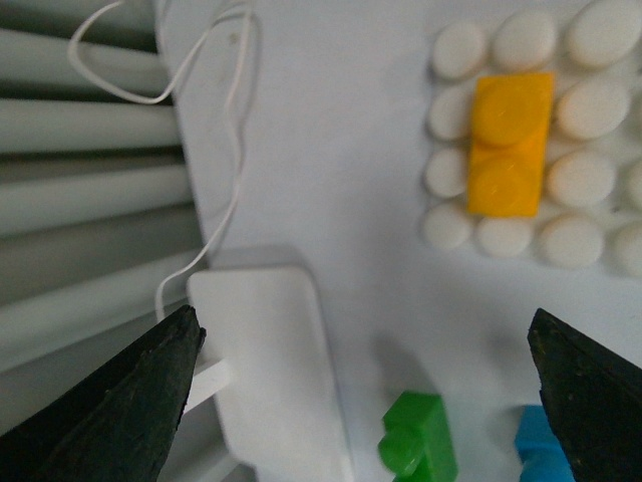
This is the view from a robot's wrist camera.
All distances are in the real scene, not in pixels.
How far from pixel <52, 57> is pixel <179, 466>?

421 millimetres.

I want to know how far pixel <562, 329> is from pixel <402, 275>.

183 millimetres.

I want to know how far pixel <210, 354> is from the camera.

403 millimetres.

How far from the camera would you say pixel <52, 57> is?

324 millimetres.

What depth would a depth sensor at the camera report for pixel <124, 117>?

384 millimetres.

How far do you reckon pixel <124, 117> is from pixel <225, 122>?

116 millimetres.

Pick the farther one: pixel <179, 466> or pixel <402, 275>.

Pixel <179, 466>.

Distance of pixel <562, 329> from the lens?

89 millimetres.

